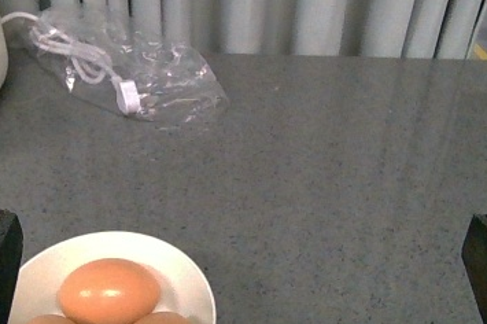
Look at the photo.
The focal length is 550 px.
Query: Find the offset of the round white bowl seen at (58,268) from the fingertip point, expressed in the gripper frame. [centimetres] A rough figure will do.
Result: The move is 9 cm left, 17 cm down and 15 cm forward.
